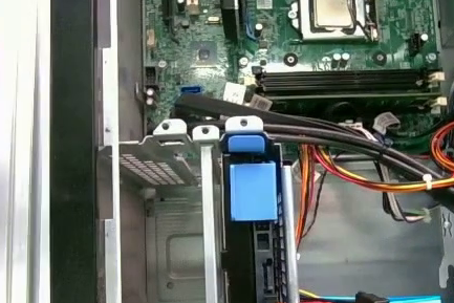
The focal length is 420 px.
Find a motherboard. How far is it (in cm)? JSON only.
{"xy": [324, 34], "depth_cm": 33.9}
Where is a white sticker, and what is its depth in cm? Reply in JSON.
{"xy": [385, 120], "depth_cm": 32.3}
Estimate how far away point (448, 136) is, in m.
0.326
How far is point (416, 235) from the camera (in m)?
0.348
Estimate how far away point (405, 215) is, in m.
0.296
